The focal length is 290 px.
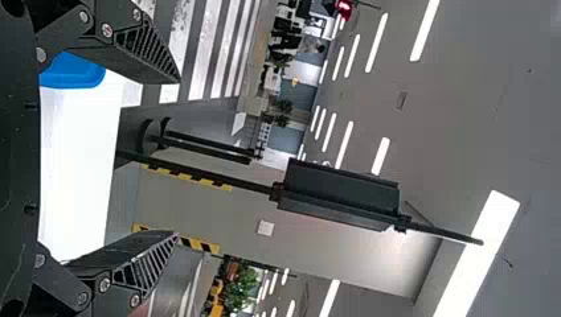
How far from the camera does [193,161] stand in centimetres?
251.6

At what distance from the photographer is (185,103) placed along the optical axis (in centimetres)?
305.5

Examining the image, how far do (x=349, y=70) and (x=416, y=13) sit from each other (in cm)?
353.3

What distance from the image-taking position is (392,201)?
171.8 centimetres

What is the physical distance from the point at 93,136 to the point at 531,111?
8.208 ft

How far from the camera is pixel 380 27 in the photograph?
6019 mm

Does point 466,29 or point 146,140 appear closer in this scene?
point 146,140

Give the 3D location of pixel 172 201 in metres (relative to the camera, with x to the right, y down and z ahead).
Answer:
(-0.912, 0.376, 2.402)

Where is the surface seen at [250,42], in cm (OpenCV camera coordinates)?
(-61.7, -231.9, 579.3)

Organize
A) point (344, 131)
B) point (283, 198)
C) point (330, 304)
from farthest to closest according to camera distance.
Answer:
point (344, 131) > point (330, 304) > point (283, 198)

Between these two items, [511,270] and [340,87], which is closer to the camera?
[511,270]

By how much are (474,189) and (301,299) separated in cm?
508.7

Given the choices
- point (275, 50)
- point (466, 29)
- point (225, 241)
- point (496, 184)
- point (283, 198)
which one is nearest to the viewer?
point (283, 198)

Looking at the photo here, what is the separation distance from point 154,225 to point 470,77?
3164 mm

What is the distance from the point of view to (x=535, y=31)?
2.08m

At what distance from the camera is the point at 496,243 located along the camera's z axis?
1.93 meters

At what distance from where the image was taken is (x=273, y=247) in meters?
2.49

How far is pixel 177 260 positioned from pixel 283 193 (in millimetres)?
3597

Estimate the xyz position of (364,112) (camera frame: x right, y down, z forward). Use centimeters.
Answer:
(164.1, -86.9, 563.6)

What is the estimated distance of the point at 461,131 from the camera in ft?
8.55

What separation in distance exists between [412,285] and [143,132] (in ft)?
8.70

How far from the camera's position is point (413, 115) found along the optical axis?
3596 millimetres

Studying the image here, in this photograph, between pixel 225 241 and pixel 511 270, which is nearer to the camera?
pixel 511 270
